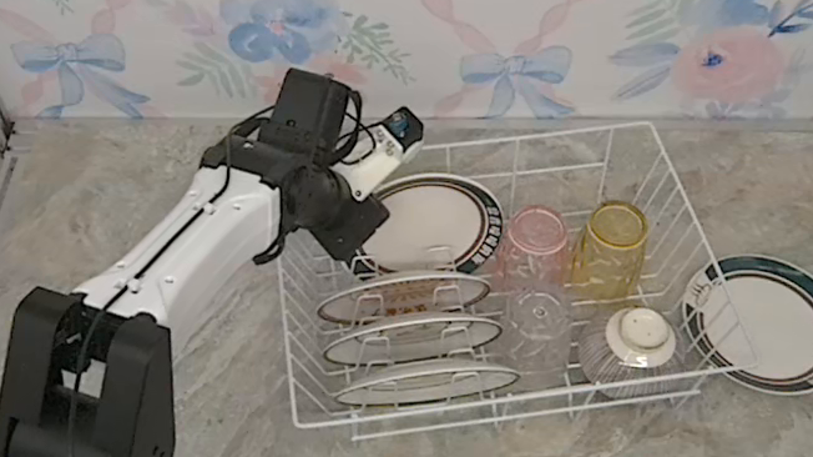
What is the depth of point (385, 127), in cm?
86.4
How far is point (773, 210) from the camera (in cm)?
114.8
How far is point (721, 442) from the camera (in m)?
0.951
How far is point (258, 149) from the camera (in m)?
0.721
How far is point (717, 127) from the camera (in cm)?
126.2
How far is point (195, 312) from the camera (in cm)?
61.3
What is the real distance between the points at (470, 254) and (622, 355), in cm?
19.8
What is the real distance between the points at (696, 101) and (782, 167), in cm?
14.3
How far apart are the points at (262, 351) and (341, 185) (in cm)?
26.1
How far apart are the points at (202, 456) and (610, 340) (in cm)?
43.1
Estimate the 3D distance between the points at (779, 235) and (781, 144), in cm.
15.3
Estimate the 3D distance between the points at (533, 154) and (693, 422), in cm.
40.4
